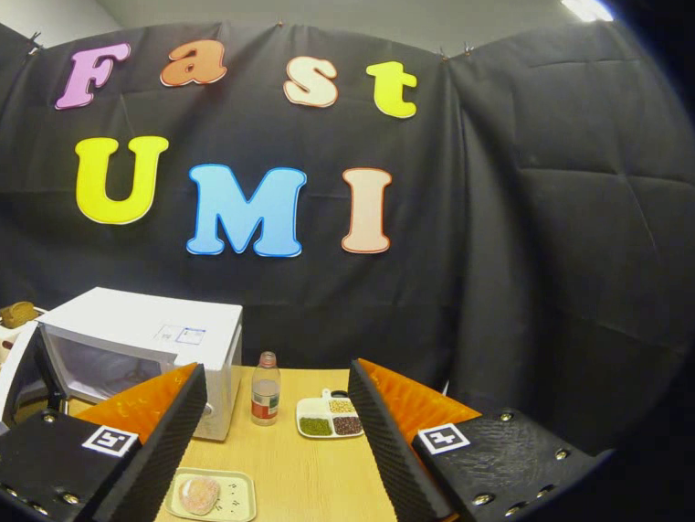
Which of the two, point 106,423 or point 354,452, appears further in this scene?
point 354,452

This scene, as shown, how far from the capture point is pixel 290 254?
2.757 ft

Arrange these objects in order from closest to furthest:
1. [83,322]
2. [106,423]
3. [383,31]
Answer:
[106,423] → [83,322] → [383,31]

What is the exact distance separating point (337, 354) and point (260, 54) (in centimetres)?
117.6

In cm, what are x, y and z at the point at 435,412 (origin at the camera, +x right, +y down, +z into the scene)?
(4.0, 6.9, 10.2)

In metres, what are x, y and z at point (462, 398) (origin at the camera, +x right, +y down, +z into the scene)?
(0.423, 0.523, 0.856)

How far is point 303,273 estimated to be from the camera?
85.8 centimetres

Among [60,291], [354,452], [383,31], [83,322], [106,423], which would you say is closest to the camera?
[106,423]

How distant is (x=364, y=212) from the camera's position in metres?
0.893

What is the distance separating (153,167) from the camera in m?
0.680

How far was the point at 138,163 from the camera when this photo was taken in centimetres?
66.0

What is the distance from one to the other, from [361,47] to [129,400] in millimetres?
1299

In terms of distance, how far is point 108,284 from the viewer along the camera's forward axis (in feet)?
2.225

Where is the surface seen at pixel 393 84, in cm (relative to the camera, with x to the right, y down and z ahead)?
(21.6, -73.0, 91.2)

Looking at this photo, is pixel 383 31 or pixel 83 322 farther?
pixel 383 31

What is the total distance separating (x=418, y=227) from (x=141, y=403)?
946 millimetres

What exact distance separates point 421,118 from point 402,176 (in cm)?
29.2

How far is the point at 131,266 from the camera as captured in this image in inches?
27.50

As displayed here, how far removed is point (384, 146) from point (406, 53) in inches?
23.20

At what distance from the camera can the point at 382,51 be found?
0.906 meters

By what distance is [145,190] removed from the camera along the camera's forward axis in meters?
0.682

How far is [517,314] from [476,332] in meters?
0.157

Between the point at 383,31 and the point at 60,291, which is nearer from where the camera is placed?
the point at 60,291
